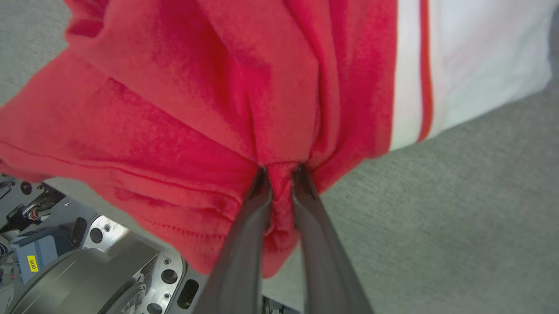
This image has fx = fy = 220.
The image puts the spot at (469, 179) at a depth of 9.9 centimeters.
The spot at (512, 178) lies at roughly 9.7 centimeters from the camera.
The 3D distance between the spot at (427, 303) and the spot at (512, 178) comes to 7.9 centimeters.
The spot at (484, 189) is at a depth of 9.9 centimeters.
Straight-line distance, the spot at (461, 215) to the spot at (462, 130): 4.2 centimeters.
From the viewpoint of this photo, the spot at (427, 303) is 11.3 centimeters away.
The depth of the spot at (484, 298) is 10.8 centimeters.
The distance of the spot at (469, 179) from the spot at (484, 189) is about 0.9 centimeters.
